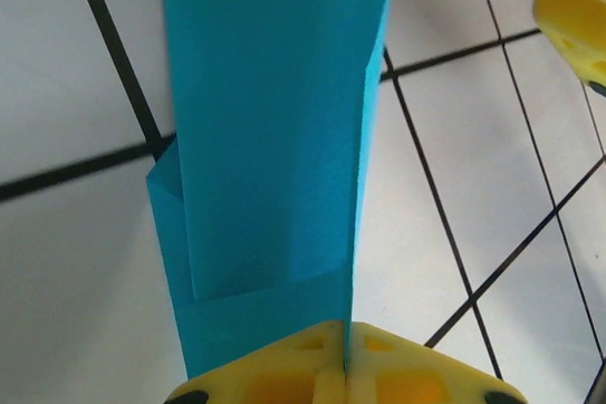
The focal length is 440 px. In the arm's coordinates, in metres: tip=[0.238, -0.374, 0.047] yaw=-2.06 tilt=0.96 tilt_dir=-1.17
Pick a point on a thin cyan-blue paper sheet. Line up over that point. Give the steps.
Thin cyan-blue paper sheet: pixel (257, 186)
Going straight down, the gripper lands at: (274, 336)
Error right in the picture: about -0.003 m
Error up in the picture: about 0.039 m
Picture right, in the arm's axes = (cos(yaw), sin(yaw)) = (cos(-2.06), sin(-2.06)) = (-0.470, -0.883)
Picture up, in the arm's axes = (-sin(yaw), cos(yaw)) = (0.883, -0.470)
Move = error right * picture right + error up * picture up = -0.003 * (-0.470, -0.883) + 0.039 * (0.883, -0.470) = (0.036, -0.016) m
New position = tip + move = (0.238, -0.374) + (0.036, -0.016) = (0.274, -0.390) m
Distance to move = sqrt(0.036^2 + (-0.016)^2) = 0.039 m
Lined up already (within 0.02 m)? 0.039 >= 0.02, so no
